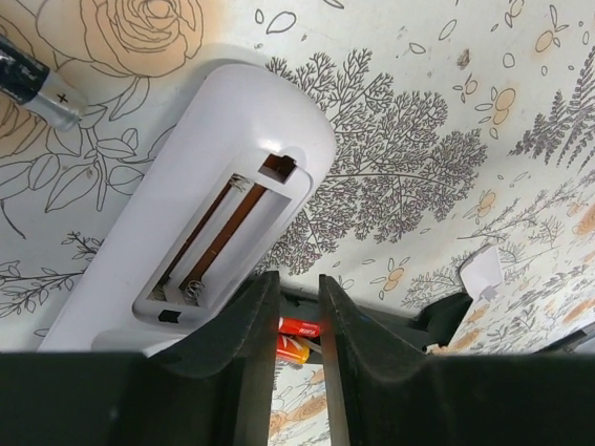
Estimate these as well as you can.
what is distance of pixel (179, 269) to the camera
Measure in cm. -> 12cm.
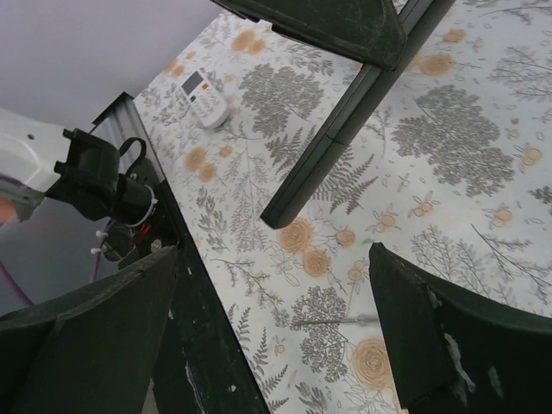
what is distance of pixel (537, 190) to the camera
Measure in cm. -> 27cm.
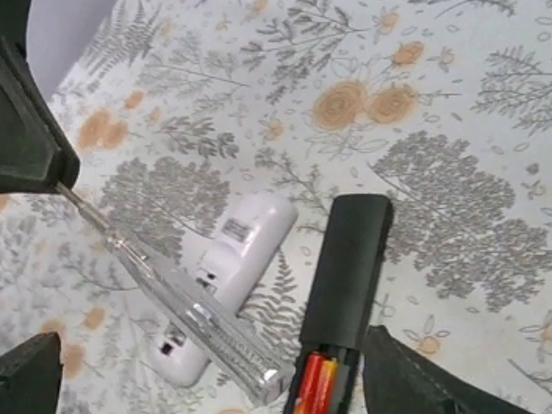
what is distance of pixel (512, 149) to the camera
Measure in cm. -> 35cm.
